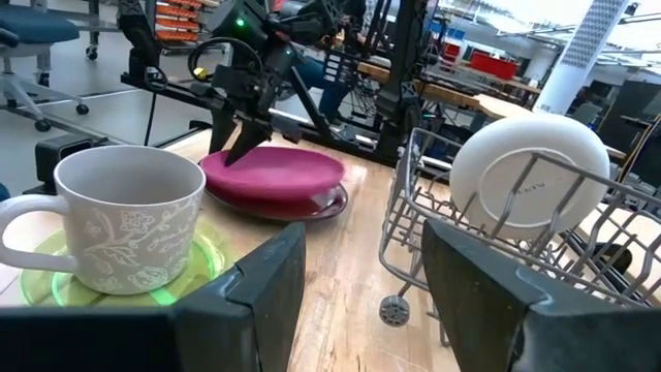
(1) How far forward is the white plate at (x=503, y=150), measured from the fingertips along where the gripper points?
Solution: Along the gripper's pointing direction, the white plate lies ahead of the fingertips by 0.211 metres.
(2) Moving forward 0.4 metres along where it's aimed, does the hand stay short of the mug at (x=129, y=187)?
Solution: Nope.
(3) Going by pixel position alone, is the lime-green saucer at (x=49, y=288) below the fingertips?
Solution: Yep.
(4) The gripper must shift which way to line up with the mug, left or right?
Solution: The side of the gripper that the mug is on is the left.
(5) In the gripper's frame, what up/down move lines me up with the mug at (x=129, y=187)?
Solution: For the arm to point straight at the mug at (x=129, y=187), its up/down shift in the gripper frame is 0.053 metres down.
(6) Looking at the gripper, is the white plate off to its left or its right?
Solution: To reach the white plate, the hand has to go right.
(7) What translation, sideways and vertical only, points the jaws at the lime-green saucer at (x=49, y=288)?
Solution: Getting the TCP in line with the lime-green saucer takes 0.230 metres to the left and 0.112 metres down.
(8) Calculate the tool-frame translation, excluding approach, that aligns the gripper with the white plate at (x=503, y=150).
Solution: To line the gripper up with the white plate at (x=503, y=150) in its own frame, it should move 0.154 metres to the right and 0.024 metres down.
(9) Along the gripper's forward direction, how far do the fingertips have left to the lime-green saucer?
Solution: To be level with the lime-green saucer, the gripper must still advance 0.120 metres.
